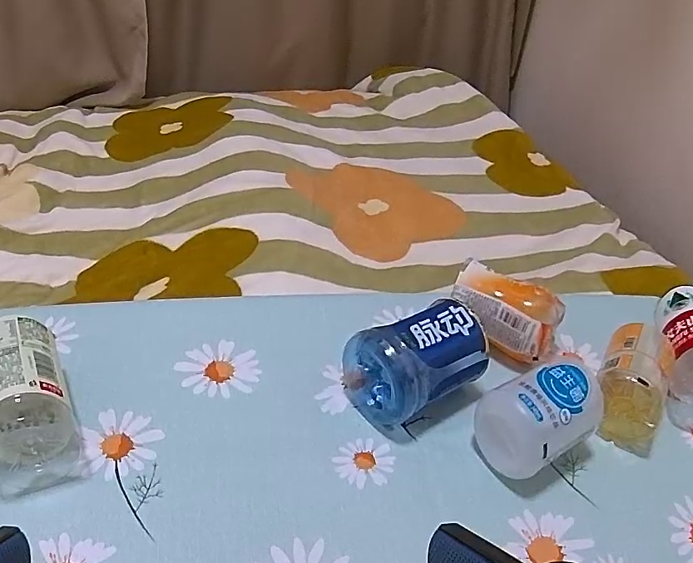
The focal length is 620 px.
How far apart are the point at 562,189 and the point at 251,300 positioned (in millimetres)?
811

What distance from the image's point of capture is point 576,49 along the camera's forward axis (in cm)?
131.3

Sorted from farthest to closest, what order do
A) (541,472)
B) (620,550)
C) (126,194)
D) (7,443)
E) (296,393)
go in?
(126,194) > (296,393) > (541,472) > (620,550) > (7,443)

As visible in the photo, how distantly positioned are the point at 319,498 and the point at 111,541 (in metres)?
0.127

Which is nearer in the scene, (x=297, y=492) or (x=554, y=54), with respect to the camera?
(x=297, y=492)

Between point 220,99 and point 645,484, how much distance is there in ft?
3.763

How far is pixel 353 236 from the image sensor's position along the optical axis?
0.940m

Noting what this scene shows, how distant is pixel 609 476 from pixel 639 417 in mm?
47

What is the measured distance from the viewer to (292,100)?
141.0 centimetres

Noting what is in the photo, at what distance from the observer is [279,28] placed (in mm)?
1492

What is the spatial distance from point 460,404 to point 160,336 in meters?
0.232

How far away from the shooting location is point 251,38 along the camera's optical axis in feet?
4.871

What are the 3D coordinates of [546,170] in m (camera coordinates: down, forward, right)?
(-0.226, 1.172, 0.399)

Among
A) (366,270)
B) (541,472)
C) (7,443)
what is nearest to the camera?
(7,443)

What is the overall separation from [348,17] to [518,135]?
0.590 m

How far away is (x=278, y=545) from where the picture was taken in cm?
32.9

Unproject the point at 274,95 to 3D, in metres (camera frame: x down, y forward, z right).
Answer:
(-0.448, 1.433, -0.157)

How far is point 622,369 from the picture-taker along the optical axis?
0.408 meters

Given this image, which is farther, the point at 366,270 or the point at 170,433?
the point at 366,270

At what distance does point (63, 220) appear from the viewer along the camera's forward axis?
94.2cm

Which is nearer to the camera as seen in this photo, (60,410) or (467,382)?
(60,410)

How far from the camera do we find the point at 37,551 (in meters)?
0.300

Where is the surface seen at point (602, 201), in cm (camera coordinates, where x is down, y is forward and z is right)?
(-19.5, 130.8, 57.9)
